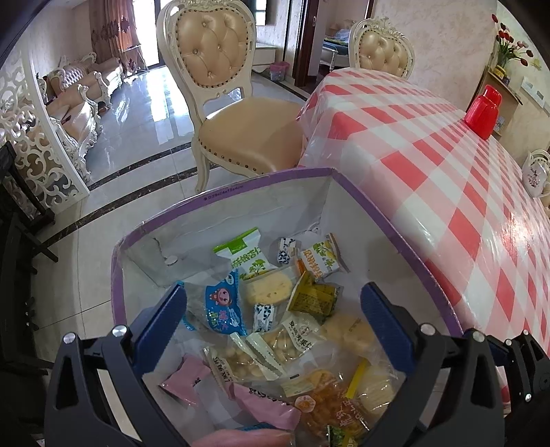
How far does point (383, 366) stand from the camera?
0.15m

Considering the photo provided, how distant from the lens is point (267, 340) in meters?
0.20

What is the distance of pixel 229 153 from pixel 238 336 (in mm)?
645

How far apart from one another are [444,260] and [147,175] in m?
1.52

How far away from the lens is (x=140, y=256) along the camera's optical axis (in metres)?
0.18

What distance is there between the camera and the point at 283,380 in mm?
176

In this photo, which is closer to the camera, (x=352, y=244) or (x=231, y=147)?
(x=352, y=244)

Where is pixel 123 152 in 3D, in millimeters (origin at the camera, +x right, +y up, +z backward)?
(-1256, 612, -1361)

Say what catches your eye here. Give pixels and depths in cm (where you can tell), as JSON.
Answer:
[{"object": "purple-rimmed box", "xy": [223, 197], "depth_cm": 20.3}, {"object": "white teapot", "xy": [536, 175]}, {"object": "cream tufted chair", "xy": [241, 131], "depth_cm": 72.3}, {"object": "red jar", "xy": [483, 110]}, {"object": "red-and-white checked cloth", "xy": [430, 144], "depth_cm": 28.0}, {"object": "olive-yellow packet", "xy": [315, 299], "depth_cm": 22.3}]

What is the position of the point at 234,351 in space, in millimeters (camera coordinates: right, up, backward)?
(-41, -130, -189)

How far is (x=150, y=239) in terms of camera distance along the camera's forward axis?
182mm

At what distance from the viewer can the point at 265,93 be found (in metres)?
2.05

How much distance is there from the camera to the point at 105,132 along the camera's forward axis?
5.158 feet

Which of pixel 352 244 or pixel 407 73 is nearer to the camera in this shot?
pixel 352 244

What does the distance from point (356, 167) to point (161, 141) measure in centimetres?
170.8

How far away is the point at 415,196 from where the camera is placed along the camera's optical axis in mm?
193

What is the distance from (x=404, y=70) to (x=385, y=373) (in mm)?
1631

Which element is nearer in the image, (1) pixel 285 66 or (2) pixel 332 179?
(2) pixel 332 179
